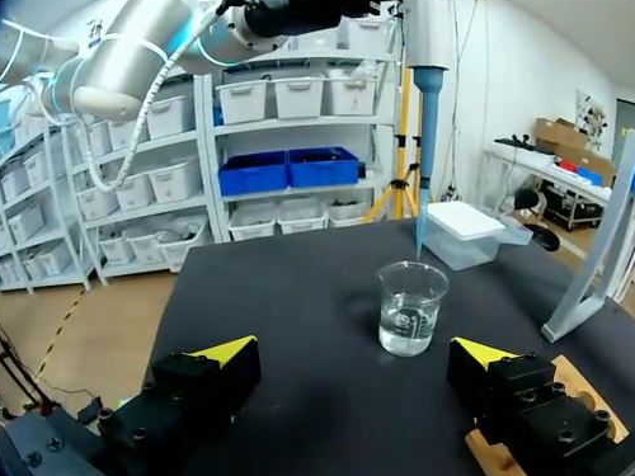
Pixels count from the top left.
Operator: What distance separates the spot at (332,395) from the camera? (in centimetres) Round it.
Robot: 22 centimetres
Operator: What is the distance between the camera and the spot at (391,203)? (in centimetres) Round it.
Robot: 179 centimetres
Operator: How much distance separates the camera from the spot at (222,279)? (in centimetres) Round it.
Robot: 40 centimetres
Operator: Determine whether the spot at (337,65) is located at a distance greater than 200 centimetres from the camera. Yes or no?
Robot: no
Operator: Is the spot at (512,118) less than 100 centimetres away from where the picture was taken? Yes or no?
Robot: no
